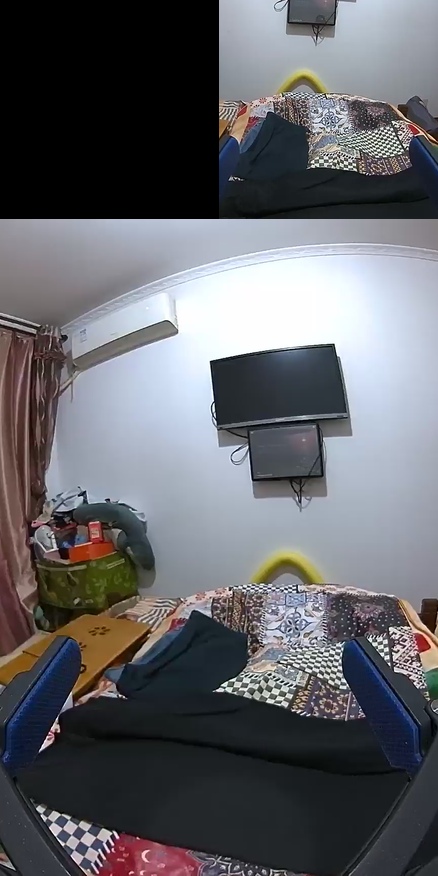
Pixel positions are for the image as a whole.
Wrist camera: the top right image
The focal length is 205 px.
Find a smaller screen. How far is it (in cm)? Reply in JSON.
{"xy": [312, 6], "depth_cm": 157.7}
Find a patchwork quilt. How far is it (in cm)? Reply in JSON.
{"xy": [356, 131], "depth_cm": 88.6}
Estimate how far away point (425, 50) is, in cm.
184.7
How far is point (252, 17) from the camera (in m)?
1.623
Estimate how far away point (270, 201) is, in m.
0.393
